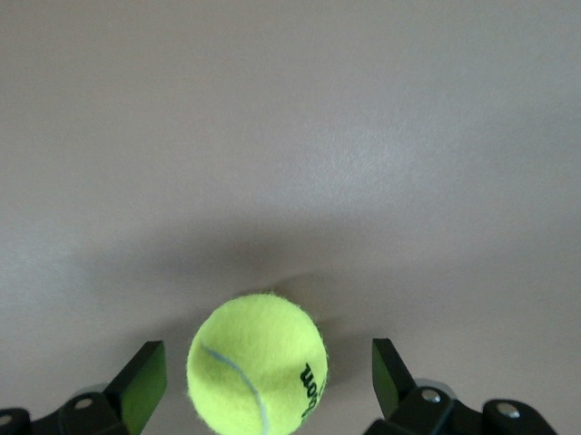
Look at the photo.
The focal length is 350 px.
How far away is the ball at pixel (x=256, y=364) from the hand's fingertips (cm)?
~1.5 cm.

